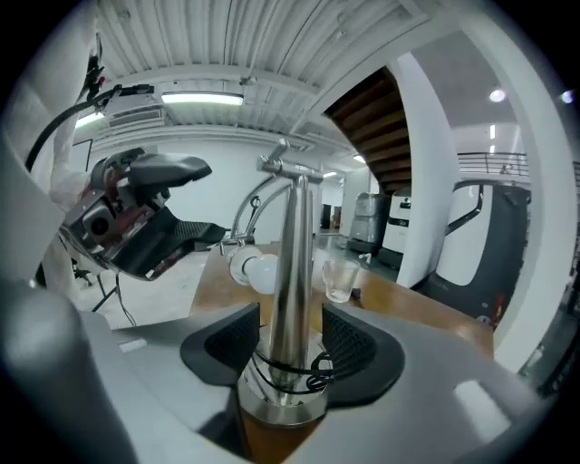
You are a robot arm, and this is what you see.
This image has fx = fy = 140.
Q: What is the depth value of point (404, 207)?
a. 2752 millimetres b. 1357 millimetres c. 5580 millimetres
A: b.
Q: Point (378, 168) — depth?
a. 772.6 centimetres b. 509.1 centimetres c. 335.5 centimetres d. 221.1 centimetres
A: d.
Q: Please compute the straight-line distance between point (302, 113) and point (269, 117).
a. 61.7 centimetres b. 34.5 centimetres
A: a.
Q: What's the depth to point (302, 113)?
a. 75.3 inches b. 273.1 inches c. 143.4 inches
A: a.
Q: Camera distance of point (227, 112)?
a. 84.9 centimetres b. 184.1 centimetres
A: b.
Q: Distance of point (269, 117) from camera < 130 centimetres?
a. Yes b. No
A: b.
